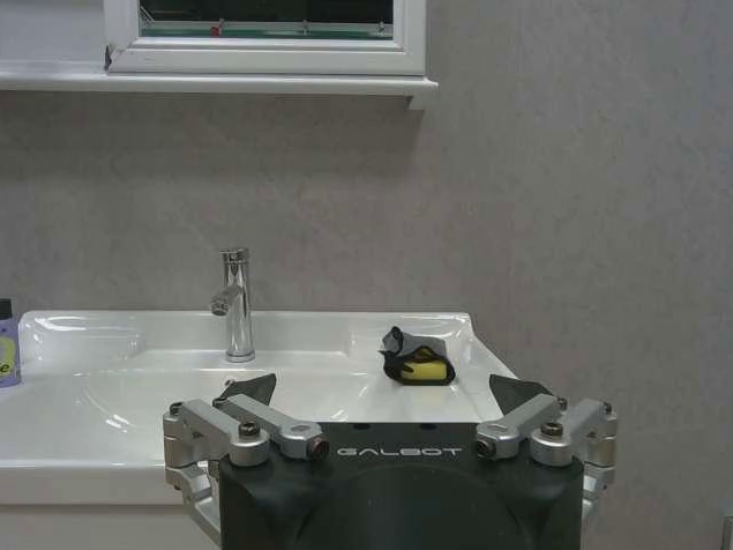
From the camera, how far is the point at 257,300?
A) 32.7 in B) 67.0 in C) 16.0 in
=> A
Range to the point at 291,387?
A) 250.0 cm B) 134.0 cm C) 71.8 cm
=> C
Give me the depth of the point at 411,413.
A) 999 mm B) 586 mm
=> B
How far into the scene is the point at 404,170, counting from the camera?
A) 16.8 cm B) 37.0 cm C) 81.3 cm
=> C
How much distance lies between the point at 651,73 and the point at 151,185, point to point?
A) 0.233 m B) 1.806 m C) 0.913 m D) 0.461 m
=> C
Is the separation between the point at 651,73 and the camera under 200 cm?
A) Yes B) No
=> A
